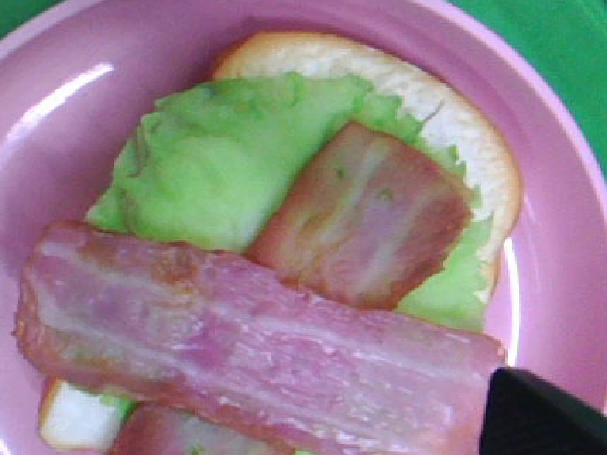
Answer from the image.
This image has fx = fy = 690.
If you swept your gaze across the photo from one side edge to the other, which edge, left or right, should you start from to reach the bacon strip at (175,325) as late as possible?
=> right
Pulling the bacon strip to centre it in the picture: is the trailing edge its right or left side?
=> left
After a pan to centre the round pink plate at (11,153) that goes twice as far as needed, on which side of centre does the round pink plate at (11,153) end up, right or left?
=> right
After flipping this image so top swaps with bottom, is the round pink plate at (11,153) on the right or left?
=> left
